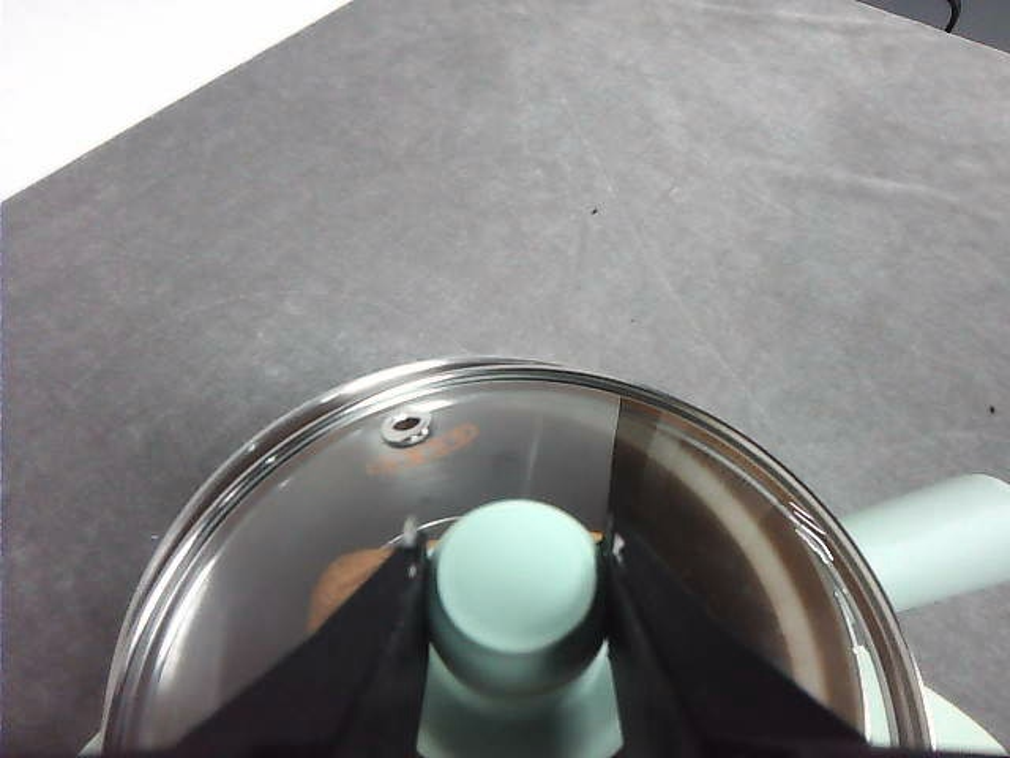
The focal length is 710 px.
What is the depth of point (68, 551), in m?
0.304
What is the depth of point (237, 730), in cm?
7.1
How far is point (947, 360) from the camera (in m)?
0.389
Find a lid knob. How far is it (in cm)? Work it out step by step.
Pixel: (513, 616)
Endpoints: (509, 501), (518, 694)
Size in the image = √((518 - 509)² + (694 - 501)²) = 193 px
True size ≈ 2.9 cm
Depth = focal length × true size / size in the image = 710 × 2.9 / 193 = 10.7 cm
